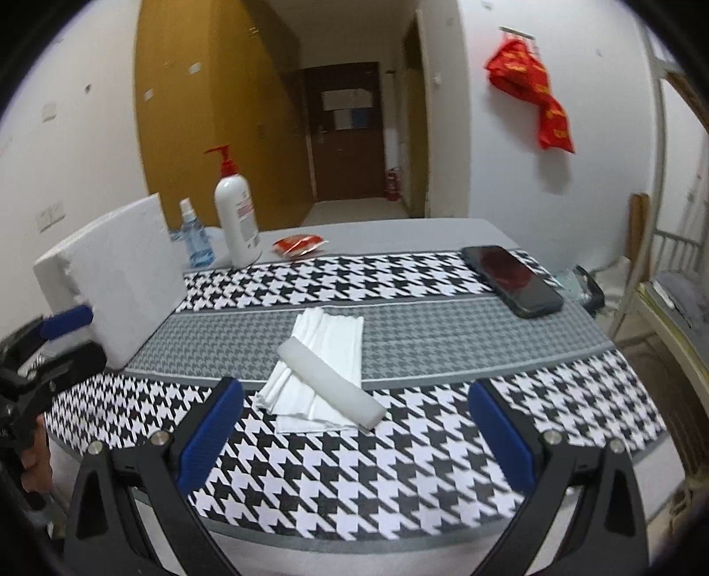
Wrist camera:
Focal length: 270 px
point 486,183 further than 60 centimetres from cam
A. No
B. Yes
B
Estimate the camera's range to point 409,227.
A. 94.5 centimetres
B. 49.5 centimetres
B
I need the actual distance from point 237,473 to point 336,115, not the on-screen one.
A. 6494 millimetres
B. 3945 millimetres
B
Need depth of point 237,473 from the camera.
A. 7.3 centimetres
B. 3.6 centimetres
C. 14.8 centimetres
C
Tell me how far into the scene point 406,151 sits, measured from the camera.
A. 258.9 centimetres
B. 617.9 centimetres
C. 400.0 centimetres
A
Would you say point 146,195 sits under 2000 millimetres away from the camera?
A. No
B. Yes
B
